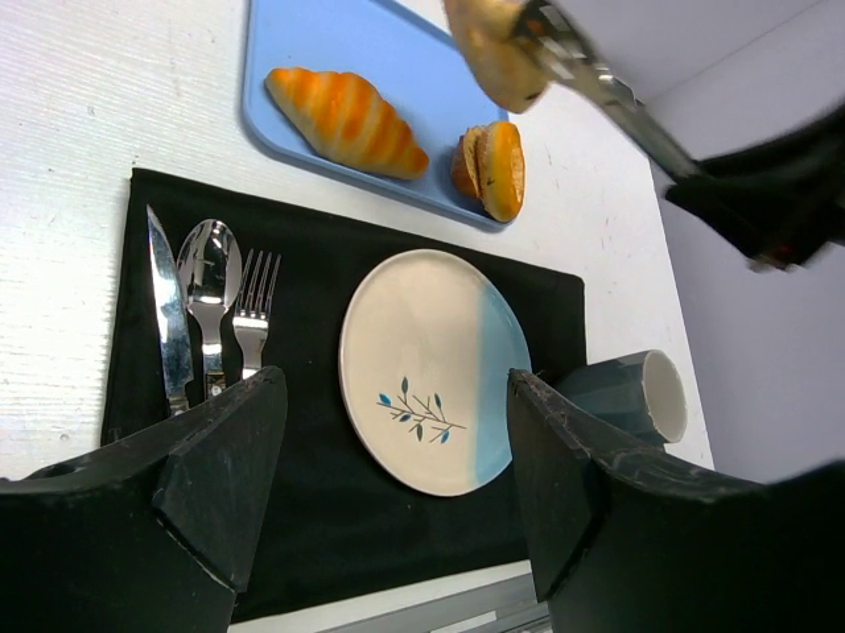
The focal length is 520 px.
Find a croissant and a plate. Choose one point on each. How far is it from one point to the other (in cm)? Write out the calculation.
Croissant: pixel (338, 111), depth ~ 40.7 cm
Plate: pixel (432, 339), depth ~ 44.8 cm
Offset across the image ~ 19.6 cm
Depth offset = 44.8 - 40.7 = 4.1 cm
Total distance = sqrt(offset across the image**2 + depth offset**2) = sqrt(19.6**2 + 4.1**2) = 20.0 cm
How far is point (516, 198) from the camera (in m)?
0.521
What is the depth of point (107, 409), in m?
0.292
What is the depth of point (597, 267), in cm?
66.7
